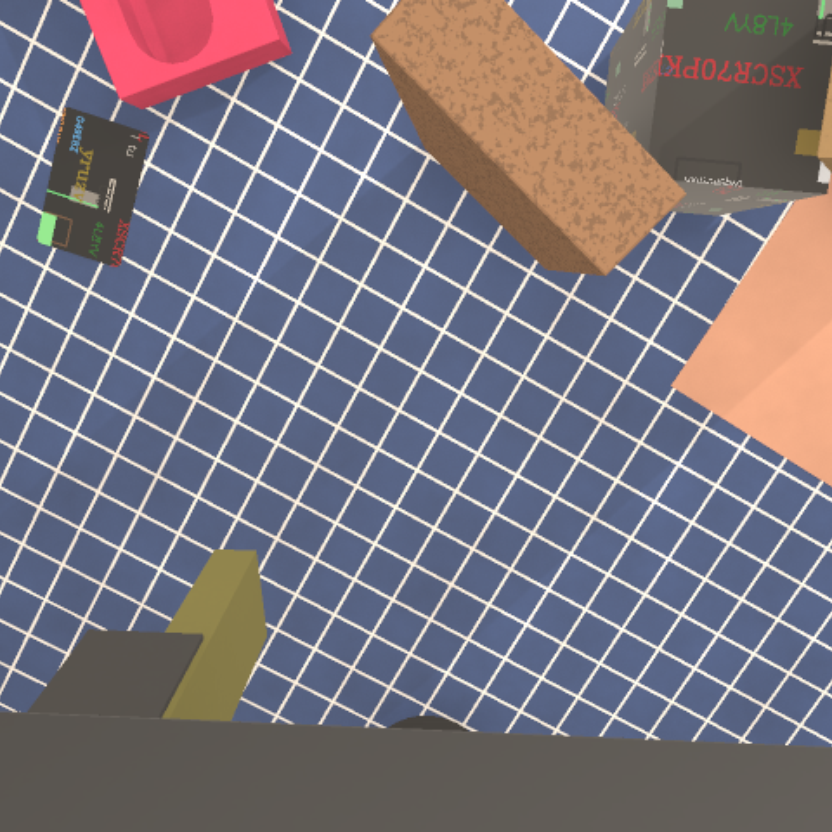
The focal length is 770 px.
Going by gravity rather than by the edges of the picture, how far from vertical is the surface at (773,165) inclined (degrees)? 90 degrees.
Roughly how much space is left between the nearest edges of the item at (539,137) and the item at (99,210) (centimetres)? 17cm.
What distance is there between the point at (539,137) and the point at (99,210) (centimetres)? 35cm.
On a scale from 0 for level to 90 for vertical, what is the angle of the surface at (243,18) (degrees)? 0 degrees.
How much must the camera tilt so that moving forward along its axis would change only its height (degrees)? 12 degrees.
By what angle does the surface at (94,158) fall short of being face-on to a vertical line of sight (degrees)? 0 degrees.
